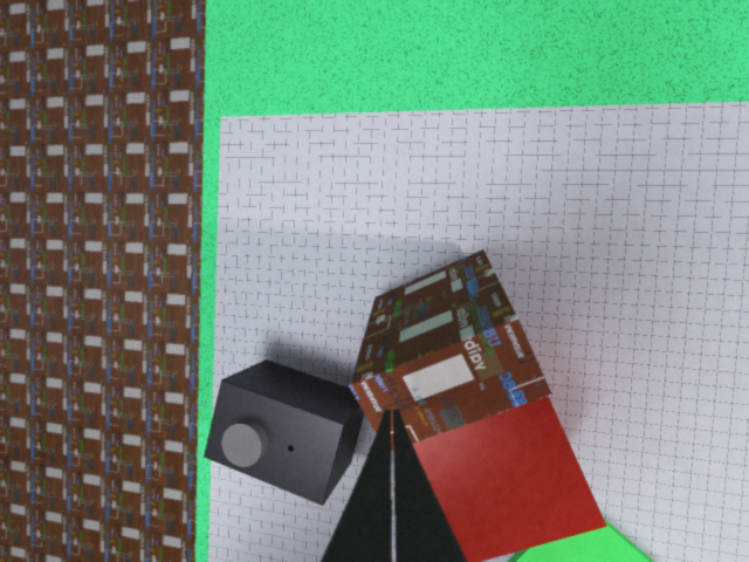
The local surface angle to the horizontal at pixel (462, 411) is 17 degrees.
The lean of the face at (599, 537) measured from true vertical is 90 degrees.
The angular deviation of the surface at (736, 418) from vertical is 90 degrees.
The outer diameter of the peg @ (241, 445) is 2.6 centimeters.
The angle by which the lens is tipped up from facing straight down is 14 degrees.
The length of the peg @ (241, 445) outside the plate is 0.8 centimeters.
